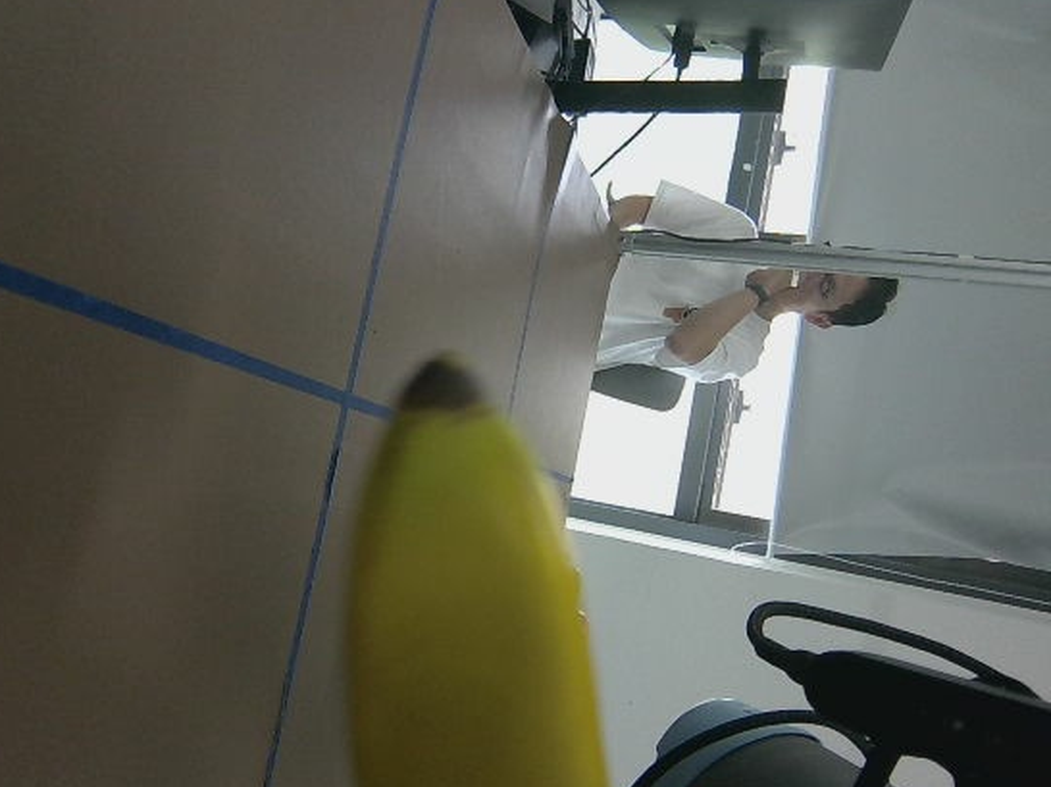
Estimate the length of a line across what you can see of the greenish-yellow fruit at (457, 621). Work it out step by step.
Physical span ≈ 3.3 cm
Edges: (351, 634), (578, 608)
Span in the image = √((578 - 351)² + (634 - 608)²) = 228 px
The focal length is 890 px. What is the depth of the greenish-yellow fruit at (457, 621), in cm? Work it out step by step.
Depth = focal length · physical span / span in the image = 890 · 3.3 / 228 = 12.9 cm
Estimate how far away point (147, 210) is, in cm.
43.4
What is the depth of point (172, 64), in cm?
43.3
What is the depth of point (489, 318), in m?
0.908
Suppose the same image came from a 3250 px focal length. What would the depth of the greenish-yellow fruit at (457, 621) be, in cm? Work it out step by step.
Depth = focal length · physical span / span in the image = 3250 · 3.3 / 228 = 47.0 cm
